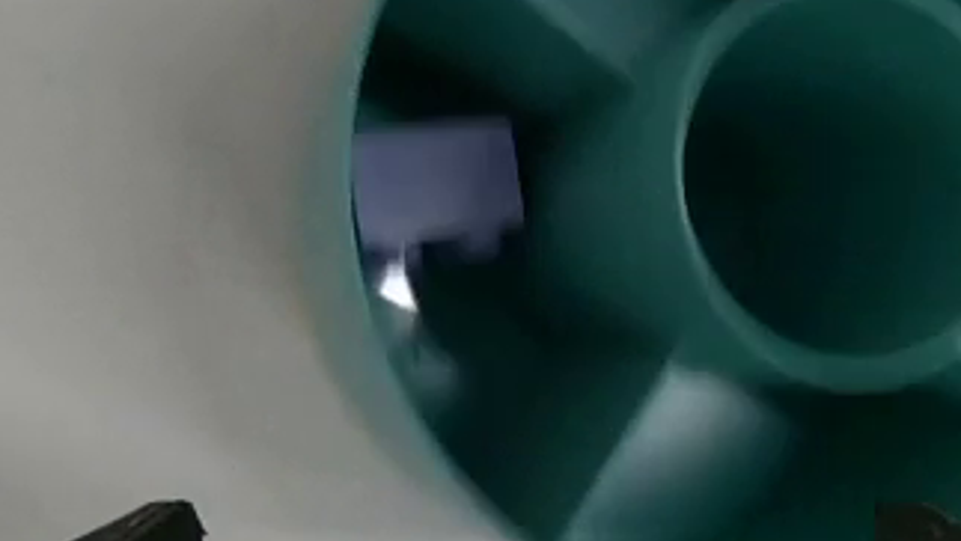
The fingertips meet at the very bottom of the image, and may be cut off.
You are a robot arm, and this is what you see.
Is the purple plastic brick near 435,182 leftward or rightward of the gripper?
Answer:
left
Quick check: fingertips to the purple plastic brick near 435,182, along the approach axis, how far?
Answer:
83 millimetres
